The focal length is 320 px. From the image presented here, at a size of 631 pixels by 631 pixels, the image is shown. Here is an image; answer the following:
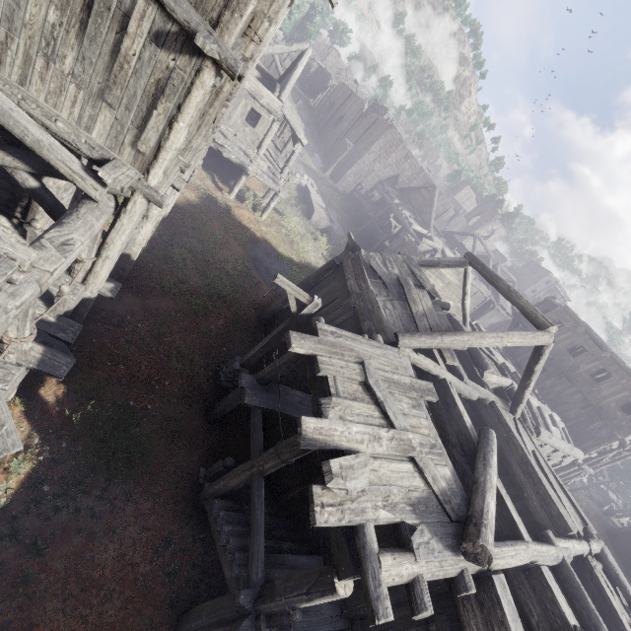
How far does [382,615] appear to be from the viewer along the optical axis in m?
3.93

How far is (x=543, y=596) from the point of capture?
6.36 meters

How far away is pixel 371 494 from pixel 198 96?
23.9 ft

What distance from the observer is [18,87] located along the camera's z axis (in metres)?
5.23

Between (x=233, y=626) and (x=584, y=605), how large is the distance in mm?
7652

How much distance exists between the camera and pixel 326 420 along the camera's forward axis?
536 cm

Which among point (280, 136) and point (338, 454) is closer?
point (338, 454)

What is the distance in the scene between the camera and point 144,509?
7.29m

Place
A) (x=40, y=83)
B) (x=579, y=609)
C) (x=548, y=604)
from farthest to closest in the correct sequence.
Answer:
(x=579, y=609) > (x=548, y=604) > (x=40, y=83)

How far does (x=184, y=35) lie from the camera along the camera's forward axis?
5.00 meters

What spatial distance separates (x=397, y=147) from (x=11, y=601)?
1763 inches

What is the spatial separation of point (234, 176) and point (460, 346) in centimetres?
1804

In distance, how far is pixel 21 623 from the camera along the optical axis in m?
5.21

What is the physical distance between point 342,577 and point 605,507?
5561 centimetres

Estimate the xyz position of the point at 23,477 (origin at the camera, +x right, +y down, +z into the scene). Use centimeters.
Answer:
(-579, 321, 625)

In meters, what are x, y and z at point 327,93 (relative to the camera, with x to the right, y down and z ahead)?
(2.29, -41.25, 58.53)

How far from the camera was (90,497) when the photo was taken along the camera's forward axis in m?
6.69

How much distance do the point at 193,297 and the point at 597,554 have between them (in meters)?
16.2

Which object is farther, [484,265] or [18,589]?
[484,265]

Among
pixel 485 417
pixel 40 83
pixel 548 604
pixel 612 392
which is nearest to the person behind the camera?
pixel 40 83

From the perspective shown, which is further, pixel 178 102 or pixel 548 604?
pixel 548 604

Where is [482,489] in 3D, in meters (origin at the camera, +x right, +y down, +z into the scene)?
(3.24, 3.37, 6.11)

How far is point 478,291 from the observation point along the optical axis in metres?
36.7
